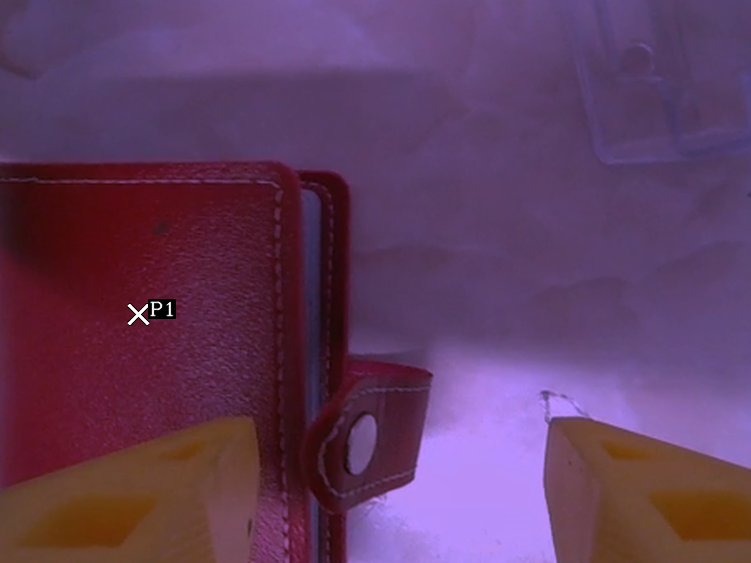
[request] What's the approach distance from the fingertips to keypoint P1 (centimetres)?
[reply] About 2.5 cm.
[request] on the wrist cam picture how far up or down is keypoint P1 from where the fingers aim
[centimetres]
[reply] Up: 0.6 cm.
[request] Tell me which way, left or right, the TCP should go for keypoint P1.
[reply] Left.
